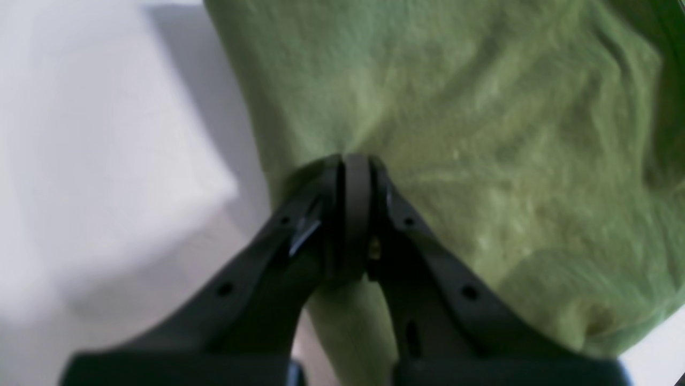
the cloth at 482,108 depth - 15 centimetres.
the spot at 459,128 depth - 14 centimetres.
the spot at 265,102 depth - 12 centimetres.
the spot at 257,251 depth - 7 centimetres.
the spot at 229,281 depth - 6 centimetres.
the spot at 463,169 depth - 14 centimetres.
